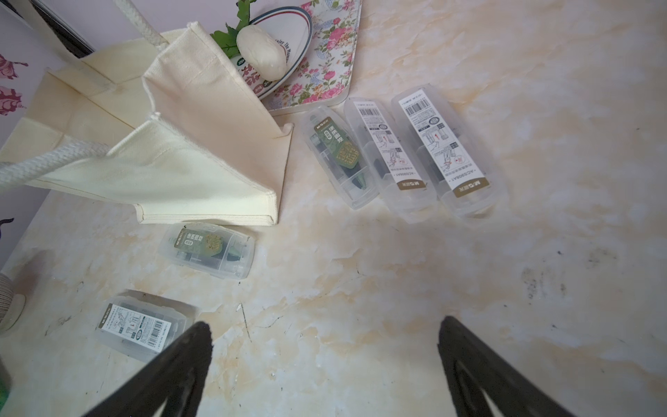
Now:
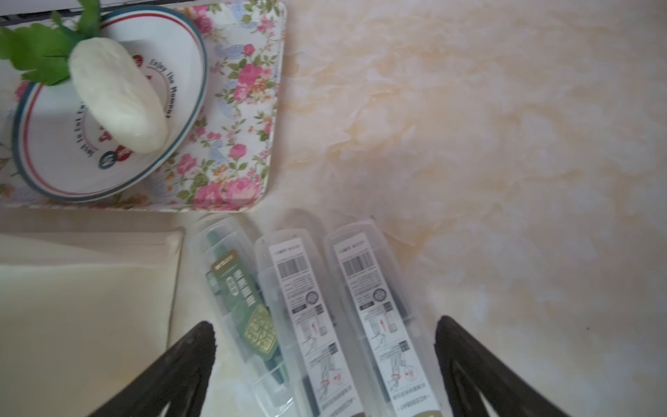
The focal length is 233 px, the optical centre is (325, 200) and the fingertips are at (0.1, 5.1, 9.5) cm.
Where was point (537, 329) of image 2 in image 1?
[582, 136]
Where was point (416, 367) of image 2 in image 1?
[464, 155]
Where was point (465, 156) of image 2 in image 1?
[509, 40]
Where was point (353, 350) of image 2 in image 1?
[413, 154]
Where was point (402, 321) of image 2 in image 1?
[452, 132]
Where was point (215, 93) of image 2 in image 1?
[314, 48]
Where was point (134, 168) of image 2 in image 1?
[266, 90]
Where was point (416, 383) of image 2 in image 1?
[464, 164]
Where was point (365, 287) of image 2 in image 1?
[422, 118]
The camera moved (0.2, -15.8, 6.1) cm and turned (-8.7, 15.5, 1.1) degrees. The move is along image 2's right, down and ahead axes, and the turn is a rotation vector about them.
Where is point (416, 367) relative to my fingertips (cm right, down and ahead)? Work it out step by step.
Same point in image 1: (464, 155)
Lens distortion: small
Corrected for the turn = (464, 155) rotated by (8.7, -15.5, -1.1) degrees = (391, 122)
Parallax in y = 122 - 367 = -245 px
Pixels from centre = 122 - 200 = -78 px
Depth = (focal length · move down - pixels from centre · move ahead) / parallax = (233 · (-15.8) - (-78) · 6.1) / (-245) = (-3681.4 - (-475.8)) / (-245) = -3205.6 / (-245) = 13.1 cm
Right of the camera ≈ 5.2 cm
Down from the camera ≈ 8.8 cm
Offset = (right, down, depth) - fingertips = (5.2, 8.8, 13.1) - (0.1, 5.1, 9.5) = (5.1, 3.7, 3.6) cm
Would the fingertips close on that exact spot? no
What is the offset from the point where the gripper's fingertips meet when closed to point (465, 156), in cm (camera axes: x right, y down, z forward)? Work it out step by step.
Same point in image 1: (509, 40)
Lens distortion: small, but non-square pixels can throw off triangulation
Depth by eye ≈ 19.0 cm
Right of the camera ≈ 11.5 cm
Down from the camera ≈ -3.3 cm
Offset = (right, down, depth) - fingertips = (11.5, -3.3, 19.0) - (0.1, 5.1, 9.5) = (11.4, -8.4, 9.5) cm
Would the fingertips close on that exact spot? no
